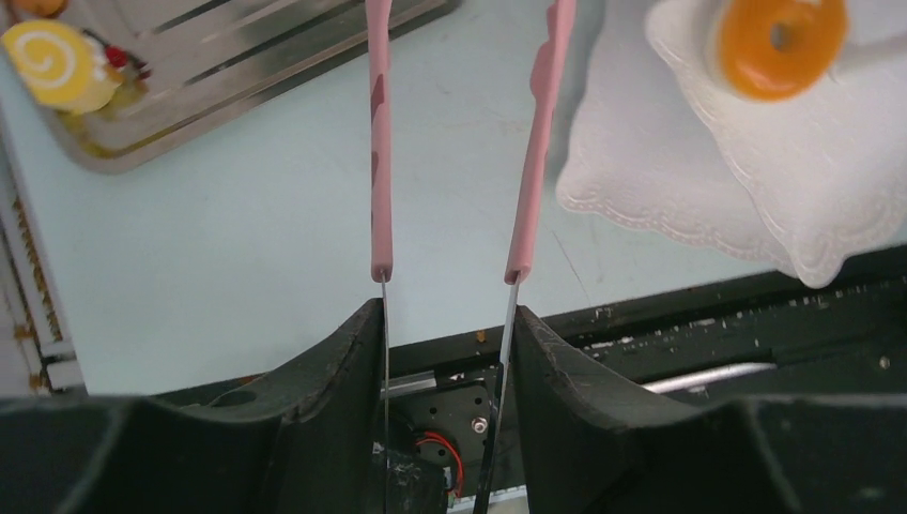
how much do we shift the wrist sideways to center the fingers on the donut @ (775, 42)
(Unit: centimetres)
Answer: Just about 17.2 cm right.
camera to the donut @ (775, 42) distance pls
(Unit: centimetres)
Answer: Around 24.1 cm.
